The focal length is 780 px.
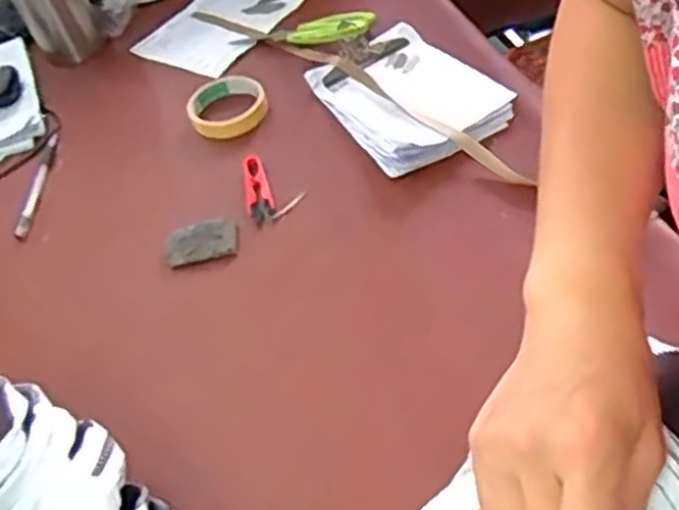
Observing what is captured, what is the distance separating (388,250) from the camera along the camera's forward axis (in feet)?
2.467

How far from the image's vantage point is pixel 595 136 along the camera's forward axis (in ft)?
1.283

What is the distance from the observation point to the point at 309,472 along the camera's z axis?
0.663m

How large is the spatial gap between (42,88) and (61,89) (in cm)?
2.1

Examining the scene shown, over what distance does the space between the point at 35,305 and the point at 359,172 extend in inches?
13.01

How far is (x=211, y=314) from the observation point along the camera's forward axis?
2.432ft

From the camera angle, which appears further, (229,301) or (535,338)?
(229,301)

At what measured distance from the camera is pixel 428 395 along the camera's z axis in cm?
68.0

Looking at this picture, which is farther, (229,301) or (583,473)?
(229,301)

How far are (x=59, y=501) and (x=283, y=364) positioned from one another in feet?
0.831

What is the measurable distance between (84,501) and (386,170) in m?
0.425

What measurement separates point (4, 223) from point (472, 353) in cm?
50.3

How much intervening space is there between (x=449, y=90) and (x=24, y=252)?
46.3 cm

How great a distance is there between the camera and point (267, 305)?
2.422 ft

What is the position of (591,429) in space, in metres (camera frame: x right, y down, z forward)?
(0.100, 0.069, 0.297)

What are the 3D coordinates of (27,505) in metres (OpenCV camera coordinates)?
(-0.169, 0.139, 0.478)

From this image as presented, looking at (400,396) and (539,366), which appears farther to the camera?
(400,396)

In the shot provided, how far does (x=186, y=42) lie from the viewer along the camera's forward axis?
102.1 cm

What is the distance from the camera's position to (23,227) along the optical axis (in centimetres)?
85.8

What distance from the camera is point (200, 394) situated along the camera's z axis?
27.60 inches

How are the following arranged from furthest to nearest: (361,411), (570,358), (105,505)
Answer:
1. (361,411)
2. (105,505)
3. (570,358)

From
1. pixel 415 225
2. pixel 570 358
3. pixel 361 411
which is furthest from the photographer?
pixel 415 225

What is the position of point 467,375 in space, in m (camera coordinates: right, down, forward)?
(0.116, 0.106, 0.679)
